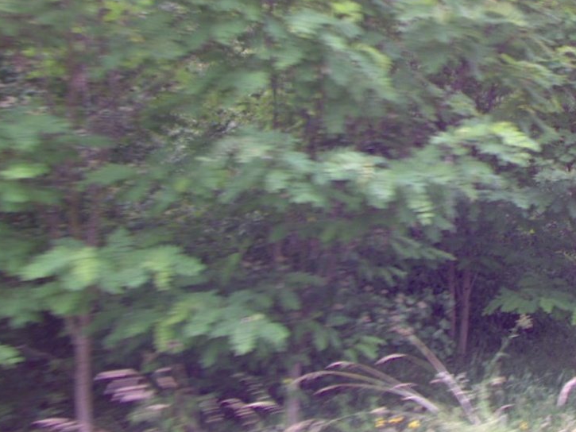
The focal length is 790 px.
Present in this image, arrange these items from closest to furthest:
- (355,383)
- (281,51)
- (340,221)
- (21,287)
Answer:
(281,51) → (21,287) → (340,221) → (355,383)

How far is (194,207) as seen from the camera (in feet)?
12.4

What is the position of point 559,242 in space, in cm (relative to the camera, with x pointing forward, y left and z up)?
(691, -247, -23)

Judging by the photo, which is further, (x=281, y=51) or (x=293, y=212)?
(x=293, y=212)

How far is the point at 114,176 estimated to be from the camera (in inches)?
141

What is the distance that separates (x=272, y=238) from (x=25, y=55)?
1.42 meters

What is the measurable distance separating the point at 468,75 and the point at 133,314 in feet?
6.41

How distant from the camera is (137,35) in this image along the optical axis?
3.30 m

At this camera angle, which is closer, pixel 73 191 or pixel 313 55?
pixel 313 55

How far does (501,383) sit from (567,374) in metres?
0.62

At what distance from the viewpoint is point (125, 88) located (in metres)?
3.98

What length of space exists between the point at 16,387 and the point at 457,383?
354 centimetres

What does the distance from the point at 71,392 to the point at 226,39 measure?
354 centimetres

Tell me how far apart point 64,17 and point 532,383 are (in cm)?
520

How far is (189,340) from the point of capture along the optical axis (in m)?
3.57

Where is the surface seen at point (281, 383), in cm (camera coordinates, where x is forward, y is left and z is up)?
(646, 4, -133)

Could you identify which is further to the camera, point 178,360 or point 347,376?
point 347,376

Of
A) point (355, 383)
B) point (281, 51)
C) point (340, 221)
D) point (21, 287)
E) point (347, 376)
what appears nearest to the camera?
point (281, 51)

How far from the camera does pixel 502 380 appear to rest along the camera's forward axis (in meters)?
6.21

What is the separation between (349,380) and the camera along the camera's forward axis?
6.70 m

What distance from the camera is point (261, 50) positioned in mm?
3235

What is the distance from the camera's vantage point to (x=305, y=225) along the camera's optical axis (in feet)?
12.8

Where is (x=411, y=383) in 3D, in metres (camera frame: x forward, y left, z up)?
(6.77, -1.08, -1.41)
